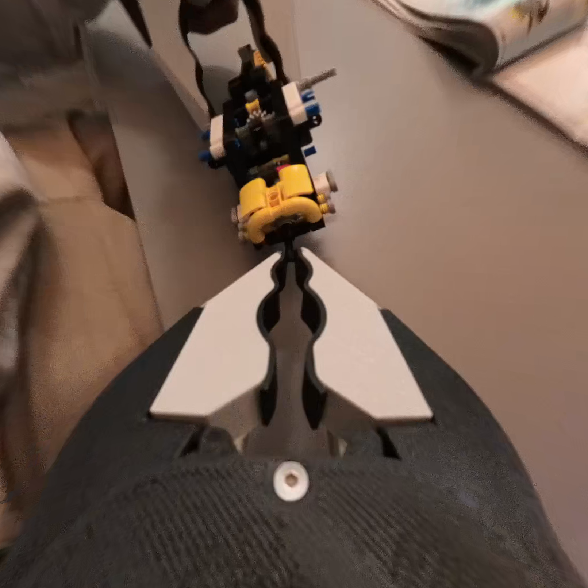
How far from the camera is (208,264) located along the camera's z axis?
20.0 cm

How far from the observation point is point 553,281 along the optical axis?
0.183 m

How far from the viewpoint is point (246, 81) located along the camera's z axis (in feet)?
0.578

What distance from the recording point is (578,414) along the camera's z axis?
160mm

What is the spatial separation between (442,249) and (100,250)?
26.9 centimetres

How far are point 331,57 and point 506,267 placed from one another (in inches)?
9.46

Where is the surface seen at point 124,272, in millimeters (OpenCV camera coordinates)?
(-141, -20, 244)

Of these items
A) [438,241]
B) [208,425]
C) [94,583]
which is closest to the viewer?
[94,583]

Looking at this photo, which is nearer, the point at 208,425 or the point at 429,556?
the point at 429,556

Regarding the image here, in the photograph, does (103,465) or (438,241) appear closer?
(103,465)

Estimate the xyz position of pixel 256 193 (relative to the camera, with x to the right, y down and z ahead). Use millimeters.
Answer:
(-20, -54, 151)

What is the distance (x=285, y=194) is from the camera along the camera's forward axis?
0.143 meters

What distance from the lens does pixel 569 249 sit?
7.43 inches

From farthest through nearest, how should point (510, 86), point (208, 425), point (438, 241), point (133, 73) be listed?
1. point (133, 73)
2. point (510, 86)
3. point (438, 241)
4. point (208, 425)

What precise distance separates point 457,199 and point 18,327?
33.0 centimetres

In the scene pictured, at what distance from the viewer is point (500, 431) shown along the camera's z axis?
0.063m

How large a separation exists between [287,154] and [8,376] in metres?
0.215

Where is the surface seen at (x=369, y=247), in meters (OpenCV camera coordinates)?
(0.052, -0.033, 0.198)

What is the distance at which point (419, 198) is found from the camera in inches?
8.18

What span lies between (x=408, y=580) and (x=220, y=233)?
197 millimetres

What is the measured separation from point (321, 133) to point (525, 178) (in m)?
0.154

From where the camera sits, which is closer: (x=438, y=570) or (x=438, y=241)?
(x=438, y=570)

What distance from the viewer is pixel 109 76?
0.888 feet
